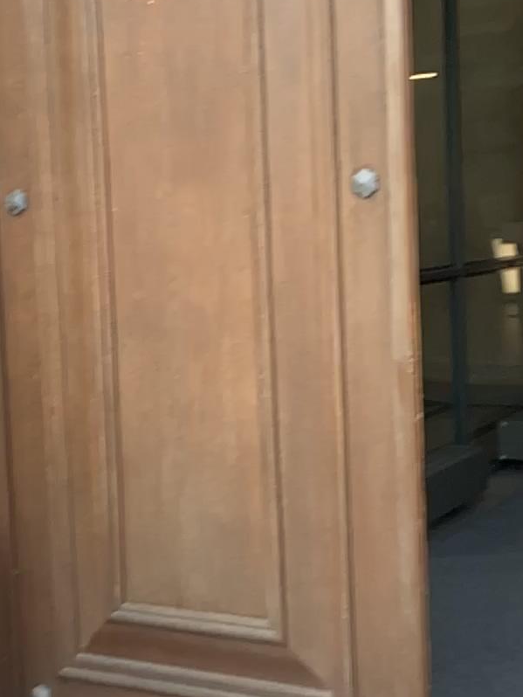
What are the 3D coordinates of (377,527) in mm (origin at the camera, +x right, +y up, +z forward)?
(252, -391, 3078)

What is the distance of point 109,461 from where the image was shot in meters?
3.43

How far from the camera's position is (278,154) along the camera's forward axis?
311 centimetres

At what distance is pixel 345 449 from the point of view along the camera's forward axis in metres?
3.11

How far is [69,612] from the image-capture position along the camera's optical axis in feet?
11.5

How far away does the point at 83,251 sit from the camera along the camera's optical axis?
134 inches

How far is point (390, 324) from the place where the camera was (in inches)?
120

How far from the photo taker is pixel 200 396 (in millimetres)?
3282

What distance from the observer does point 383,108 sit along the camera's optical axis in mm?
3002

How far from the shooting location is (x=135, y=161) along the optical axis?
331cm
